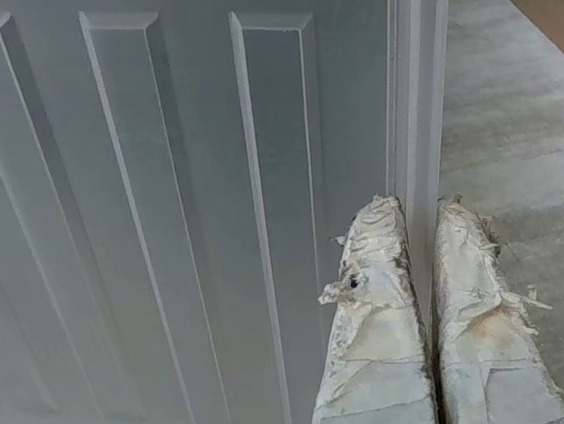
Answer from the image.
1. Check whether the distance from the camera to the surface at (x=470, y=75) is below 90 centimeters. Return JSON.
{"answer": false}
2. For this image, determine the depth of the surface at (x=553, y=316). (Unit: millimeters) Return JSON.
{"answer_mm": 790}
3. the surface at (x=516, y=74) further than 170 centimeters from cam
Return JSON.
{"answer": false}
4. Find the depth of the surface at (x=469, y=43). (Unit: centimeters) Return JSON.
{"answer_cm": 147}
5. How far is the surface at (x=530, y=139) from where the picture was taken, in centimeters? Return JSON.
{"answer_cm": 112}
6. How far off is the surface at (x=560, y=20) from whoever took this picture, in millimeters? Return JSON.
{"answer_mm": 1484}
